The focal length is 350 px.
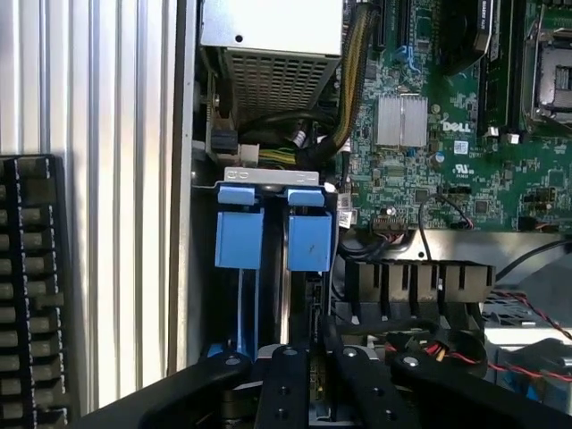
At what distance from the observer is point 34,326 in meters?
0.278

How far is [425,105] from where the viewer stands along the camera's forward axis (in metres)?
0.303

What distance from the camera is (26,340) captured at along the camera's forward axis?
279 millimetres

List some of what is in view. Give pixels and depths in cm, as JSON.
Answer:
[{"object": "disk", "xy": [310, 244], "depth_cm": 16.8}]

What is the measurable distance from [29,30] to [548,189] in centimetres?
48.4

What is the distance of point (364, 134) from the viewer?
30.8cm

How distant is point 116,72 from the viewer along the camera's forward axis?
12.20 inches

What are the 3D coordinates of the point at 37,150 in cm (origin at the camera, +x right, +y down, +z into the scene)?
(-21.8, -6.0, 30.5)

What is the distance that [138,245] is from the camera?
0.318 meters

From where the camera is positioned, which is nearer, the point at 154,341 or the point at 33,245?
the point at 33,245

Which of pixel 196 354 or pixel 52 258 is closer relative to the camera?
pixel 196 354

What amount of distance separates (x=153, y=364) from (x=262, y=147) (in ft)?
0.760

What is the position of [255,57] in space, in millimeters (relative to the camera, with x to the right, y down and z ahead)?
(-14, -74, 160)

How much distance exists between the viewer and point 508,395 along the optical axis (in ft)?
0.275

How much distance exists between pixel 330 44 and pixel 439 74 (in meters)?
0.202

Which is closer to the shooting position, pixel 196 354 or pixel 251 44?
pixel 251 44

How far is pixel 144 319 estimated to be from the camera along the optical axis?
32.1 centimetres

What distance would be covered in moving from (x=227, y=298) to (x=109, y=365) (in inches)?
7.76
